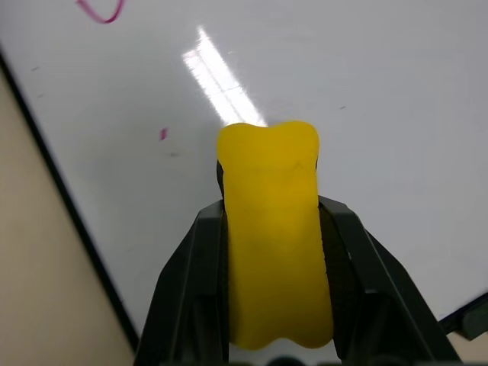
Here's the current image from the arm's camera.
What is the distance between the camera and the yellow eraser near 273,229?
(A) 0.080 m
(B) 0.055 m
(A)

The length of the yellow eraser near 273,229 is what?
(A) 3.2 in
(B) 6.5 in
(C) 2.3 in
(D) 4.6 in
(C)

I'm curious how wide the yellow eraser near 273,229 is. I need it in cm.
2.4 cm

